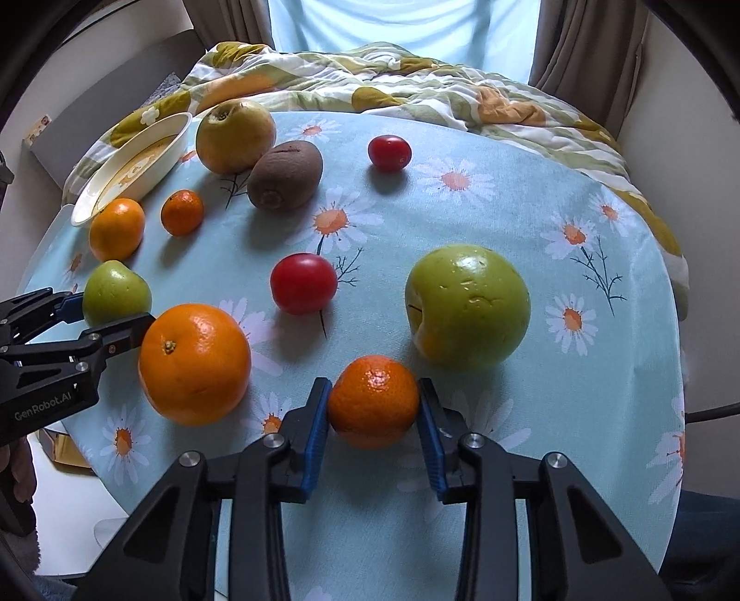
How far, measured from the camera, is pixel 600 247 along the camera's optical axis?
0.159 m

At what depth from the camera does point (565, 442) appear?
0.362 feet

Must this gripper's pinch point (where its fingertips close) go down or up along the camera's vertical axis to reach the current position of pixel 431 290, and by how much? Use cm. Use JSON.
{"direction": "up", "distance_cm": 4.6}

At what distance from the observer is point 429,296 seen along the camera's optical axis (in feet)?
0.331

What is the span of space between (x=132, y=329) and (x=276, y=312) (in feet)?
0.286

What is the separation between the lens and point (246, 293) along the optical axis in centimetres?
15.5

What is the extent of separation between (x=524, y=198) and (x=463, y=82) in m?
0.788

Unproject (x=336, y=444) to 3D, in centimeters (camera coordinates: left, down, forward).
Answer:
(1.6, 5.9, 12.0)

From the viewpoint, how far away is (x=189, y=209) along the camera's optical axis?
16.4 centimetres

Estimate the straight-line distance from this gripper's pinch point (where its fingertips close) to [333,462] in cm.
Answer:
3.7

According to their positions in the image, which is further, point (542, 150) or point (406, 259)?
point (542, 150)

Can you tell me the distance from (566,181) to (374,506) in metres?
0.283

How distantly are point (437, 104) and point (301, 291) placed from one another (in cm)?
58.7

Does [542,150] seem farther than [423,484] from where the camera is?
Yes

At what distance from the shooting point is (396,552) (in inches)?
3.76

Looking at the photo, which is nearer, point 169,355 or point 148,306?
point 169,355

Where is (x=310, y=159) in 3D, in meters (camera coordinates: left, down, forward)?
(0.039, -0.102, 0.162)

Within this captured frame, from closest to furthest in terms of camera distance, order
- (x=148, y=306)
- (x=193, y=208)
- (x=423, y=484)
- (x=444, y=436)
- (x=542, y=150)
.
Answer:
1. (x=444, y=436)
2. (x=423, y=484)
3. (x=148, y=306)
4. (x=193, y=208)
5. (x=542, y=150)

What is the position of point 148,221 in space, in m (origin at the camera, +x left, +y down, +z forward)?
(0.210, -0.089, 0.196)

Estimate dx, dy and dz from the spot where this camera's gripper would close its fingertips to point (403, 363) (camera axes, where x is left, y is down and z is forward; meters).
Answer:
(-0.015, -0.014, 0.005)

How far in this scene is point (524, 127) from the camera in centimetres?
54.0

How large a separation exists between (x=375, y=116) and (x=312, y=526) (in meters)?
0.329

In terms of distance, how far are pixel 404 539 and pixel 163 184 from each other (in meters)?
0.360

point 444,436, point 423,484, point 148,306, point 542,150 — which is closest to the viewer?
point 444,436

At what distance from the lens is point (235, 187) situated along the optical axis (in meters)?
0.200

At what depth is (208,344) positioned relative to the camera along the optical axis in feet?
0.333

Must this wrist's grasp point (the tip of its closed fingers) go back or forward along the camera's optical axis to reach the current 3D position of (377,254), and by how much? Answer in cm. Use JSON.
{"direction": "forward", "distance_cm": 3.2}
